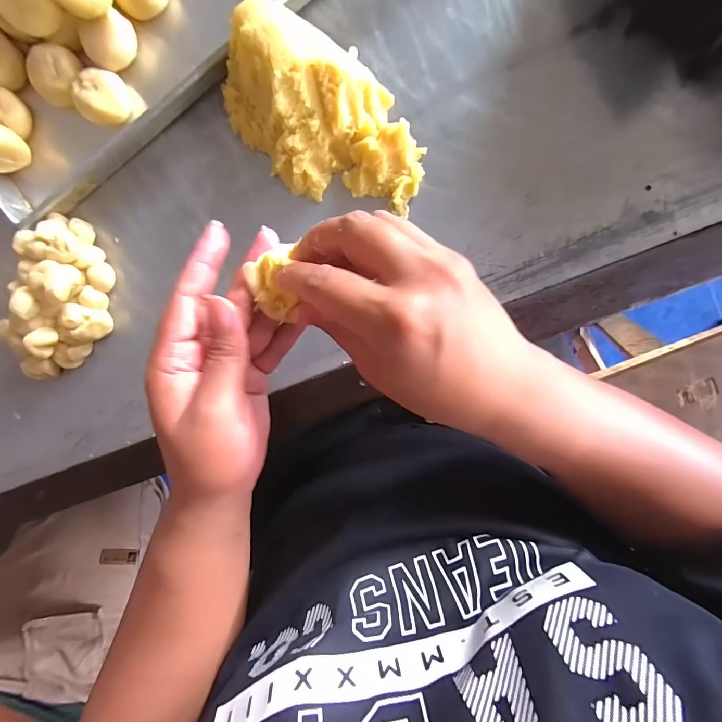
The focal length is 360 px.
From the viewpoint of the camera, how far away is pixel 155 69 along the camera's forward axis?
293 millimetres

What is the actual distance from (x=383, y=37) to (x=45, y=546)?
0.724 m

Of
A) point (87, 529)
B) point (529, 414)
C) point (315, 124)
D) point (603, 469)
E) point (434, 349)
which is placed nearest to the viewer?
point (434, 349)

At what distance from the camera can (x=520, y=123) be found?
0.870 feet

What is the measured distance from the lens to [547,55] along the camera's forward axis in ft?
0.847

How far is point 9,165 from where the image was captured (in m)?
0.282

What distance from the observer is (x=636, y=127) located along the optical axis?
261 mm

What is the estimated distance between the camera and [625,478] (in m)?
0.221

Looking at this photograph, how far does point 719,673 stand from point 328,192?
0.344m

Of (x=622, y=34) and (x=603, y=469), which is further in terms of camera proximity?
(x=622, y=34)

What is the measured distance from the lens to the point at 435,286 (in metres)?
0.160

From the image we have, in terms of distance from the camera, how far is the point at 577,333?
865mm

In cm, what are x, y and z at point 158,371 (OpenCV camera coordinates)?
(-11.0, 0.6, 19.1)

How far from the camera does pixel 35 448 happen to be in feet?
1.077

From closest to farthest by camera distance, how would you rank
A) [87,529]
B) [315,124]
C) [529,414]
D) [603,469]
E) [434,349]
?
[434,349] < [529,414] < [603,469] < [315,124] < [87,529]

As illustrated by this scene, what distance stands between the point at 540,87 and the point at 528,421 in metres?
0.240

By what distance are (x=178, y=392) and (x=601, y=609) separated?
25.1 cm

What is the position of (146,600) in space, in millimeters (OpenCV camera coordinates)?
(-141, 158, 231)

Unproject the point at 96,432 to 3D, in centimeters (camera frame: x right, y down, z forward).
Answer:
(-24.7, 6.7, 32.6)

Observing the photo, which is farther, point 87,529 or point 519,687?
point 87,529

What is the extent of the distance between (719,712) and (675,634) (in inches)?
1.24

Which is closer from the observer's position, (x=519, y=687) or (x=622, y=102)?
(x=519, y=687)

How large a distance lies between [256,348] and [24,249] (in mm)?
217
